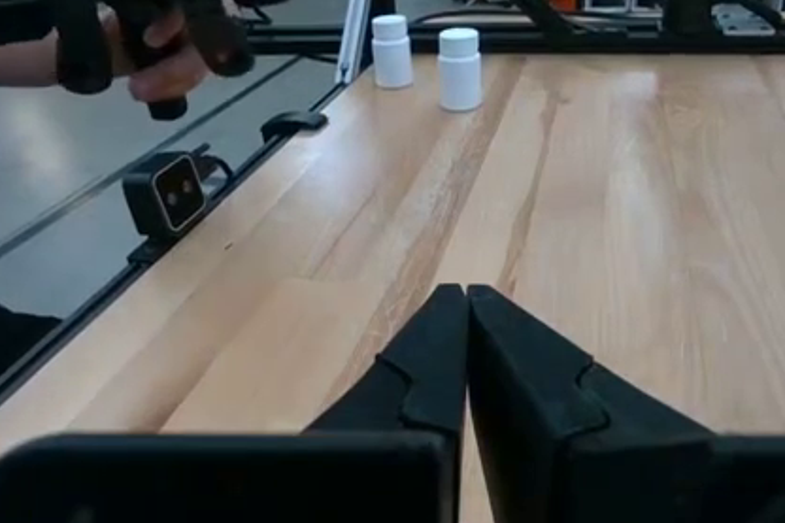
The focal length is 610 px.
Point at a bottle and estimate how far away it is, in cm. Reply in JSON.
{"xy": [391, 42], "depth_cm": 63.7}
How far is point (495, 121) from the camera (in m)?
0.556
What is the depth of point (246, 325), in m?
0.337
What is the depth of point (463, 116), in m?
0.577
